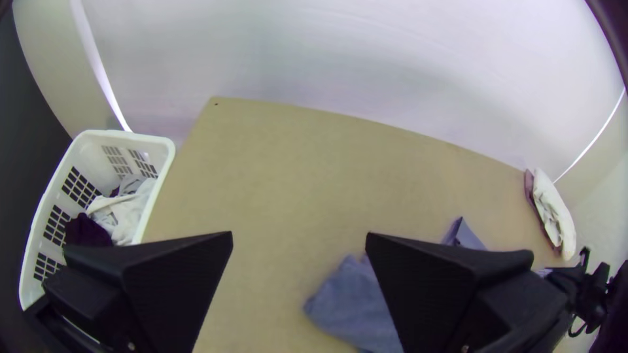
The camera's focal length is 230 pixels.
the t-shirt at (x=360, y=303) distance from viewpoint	24.4 centimeters
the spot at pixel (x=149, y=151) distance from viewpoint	43.0 centimeters
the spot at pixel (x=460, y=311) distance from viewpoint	4.2 centimeters
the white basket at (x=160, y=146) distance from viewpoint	41.3 centimeters
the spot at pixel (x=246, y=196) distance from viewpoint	35.2 centimeters
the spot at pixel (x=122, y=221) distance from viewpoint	40.2 centimeters
